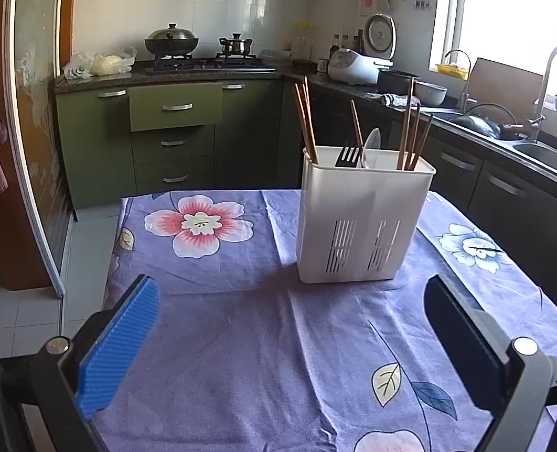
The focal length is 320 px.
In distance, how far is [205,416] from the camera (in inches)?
9.40

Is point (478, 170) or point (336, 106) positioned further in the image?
point (336, 106)

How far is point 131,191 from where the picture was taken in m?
1.713

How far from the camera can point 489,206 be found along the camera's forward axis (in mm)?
781

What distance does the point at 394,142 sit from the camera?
1086mm

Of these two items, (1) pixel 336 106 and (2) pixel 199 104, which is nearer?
(1) pixel 336 106

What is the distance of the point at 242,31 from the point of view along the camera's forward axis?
1975 mm

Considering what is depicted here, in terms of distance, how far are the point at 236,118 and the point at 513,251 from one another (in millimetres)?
1512

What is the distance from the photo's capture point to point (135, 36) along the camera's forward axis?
167.2 cm

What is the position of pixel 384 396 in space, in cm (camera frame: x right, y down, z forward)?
(9.7, 16.4, 26.4)

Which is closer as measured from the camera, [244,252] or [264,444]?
[264,444]

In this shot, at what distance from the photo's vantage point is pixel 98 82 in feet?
4.228

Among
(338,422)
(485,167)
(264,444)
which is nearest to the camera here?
(264,444)

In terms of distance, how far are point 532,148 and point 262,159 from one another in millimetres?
1502

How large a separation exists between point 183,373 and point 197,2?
2219 mm

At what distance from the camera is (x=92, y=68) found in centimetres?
141.0

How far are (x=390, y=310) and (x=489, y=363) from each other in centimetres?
31.2

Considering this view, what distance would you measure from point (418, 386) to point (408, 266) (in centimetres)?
19.7

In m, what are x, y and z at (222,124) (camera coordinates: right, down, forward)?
(-0.319, -0.562, 1.719)

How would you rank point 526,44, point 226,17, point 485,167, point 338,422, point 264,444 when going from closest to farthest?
point 264,444 → point 338,422 → point 485,167 → point 526,44 → point 226,17

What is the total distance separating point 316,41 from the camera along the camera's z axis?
2.077 m

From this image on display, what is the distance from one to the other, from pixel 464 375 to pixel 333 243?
286 millimetres

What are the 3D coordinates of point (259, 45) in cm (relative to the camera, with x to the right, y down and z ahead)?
(-14.7, -130.7, 209.0)
